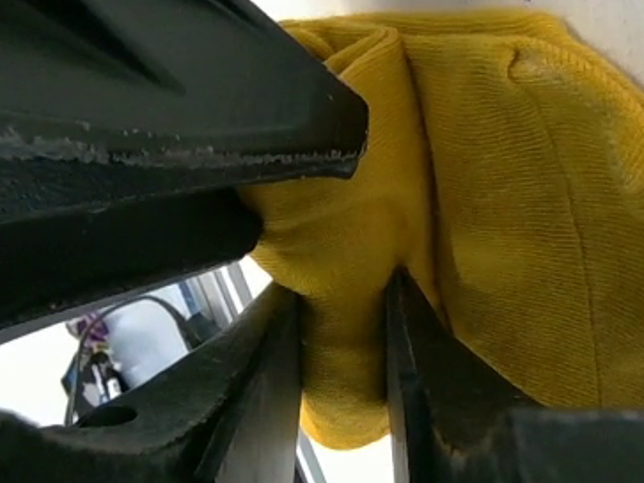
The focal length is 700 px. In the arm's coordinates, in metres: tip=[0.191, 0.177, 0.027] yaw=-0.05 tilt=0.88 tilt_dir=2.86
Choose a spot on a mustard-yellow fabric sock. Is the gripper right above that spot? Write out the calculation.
Mustard-yellow fabric sock: pixel (570, 219)
Where the gripper would land: (416, 240)
Error right in the picture ~ 0.039 m
Error up in the picture ~ 0.036 m
Picture right, in the arm's axes = (cos(yaw), sin(yaw)) = (cos(-0.05), sin(-0.05)) = (0.999, -0.050)
Picture up, in the arm's axes = (-sin(yaw), cos(yaw)) = (0.050, 0.999)
Move = error right * picture right + error up * picture up = 0.039 * (0.999, -0.050) + 0.036 * (0.050, 0.999) = (0.041, 0.034) m
Target = tip + move = (0.191, 0.177) + (0.041, 0.034) = (0.232, 0.211) m
Distance to move = sqrt(0.041**2 + 0.034**2) = 0.053 m
Lined up (within 0.02 m)? 0.053 >= 0.02, so no
